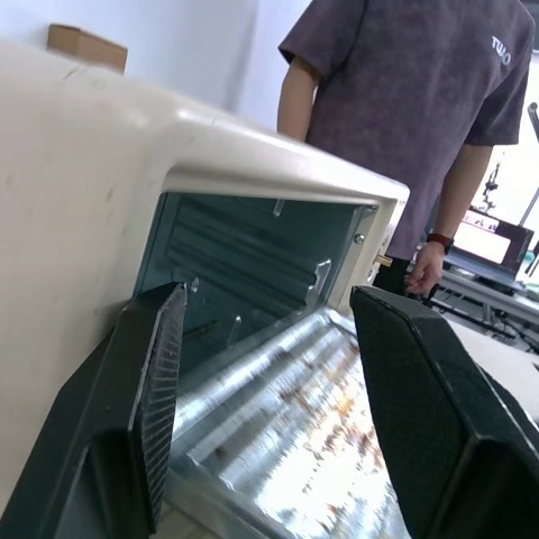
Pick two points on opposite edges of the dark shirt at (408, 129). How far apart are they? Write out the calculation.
Physical size ≈ 47.0 cm
Edges: (309, 129), (518, 129)
Size in the image = 518 - 309 = 209 px
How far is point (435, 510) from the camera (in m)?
0.066
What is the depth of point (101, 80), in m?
0.083
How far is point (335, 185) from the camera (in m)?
0.199
